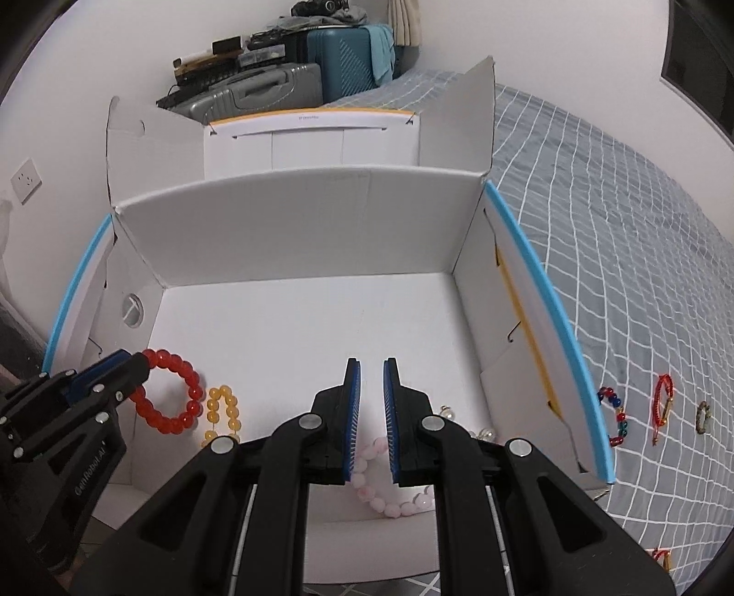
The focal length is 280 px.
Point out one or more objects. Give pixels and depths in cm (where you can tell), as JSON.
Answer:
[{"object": "brown ring bracelet", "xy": [703, 416]}, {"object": "red cord bracelet", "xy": [662, 403]}, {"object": "grey checked bed", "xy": [620, 238]}, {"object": "box floor", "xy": [299, 322], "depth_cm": 25.1}, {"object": "yellow bead bracelet", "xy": [222, 410]}, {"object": "multicolour bracelet", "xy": [615, 418]}]

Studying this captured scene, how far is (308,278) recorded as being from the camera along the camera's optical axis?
27.8cm

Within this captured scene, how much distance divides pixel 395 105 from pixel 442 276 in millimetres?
620

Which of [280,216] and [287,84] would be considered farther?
[287,84]

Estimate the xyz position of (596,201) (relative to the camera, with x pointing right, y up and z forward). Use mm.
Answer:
(502, 221, 467)

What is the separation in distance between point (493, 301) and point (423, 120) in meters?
0.313

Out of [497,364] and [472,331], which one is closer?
[497,364]

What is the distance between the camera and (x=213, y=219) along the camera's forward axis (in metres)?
0.204

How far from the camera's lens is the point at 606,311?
0.883 ft

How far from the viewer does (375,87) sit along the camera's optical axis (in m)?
0.830

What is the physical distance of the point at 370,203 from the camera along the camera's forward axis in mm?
213

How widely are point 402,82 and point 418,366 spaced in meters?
0.945

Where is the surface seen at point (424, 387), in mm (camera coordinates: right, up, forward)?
(40, -72, 221)

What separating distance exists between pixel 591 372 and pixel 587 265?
17.3 centimetres

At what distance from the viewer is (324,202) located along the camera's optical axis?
0.685 ft

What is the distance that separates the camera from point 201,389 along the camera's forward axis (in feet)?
0.656

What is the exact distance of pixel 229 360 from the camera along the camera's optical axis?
0.224 metres

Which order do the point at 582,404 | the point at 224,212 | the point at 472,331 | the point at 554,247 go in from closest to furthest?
the point at 582,404 < the point at 224,212 < the point at 472,331 < the point at 554,247
